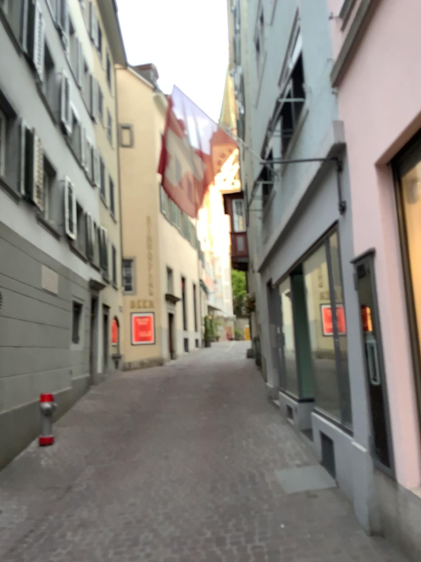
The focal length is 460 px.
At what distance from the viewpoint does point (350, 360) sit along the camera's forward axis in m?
3.76

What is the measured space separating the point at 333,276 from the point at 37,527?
11.6 ft

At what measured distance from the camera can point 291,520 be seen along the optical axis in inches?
147

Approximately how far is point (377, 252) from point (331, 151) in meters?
1.39

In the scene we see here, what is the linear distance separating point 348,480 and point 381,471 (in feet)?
2.50

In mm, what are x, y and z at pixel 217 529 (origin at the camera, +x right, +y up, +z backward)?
(46, -2028, -3740)

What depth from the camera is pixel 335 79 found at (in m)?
4.03

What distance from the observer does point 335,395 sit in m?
4.50

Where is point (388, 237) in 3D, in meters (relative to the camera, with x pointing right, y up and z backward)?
(1.18, 0.28, -3.07)

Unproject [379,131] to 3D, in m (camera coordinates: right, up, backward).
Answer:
(1.10, 0.97, -3.02)

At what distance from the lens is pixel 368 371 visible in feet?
11.1

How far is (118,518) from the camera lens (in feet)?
13.8

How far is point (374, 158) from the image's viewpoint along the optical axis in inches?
120

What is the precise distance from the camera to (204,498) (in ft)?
14.5

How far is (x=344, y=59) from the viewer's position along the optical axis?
3.78 meters
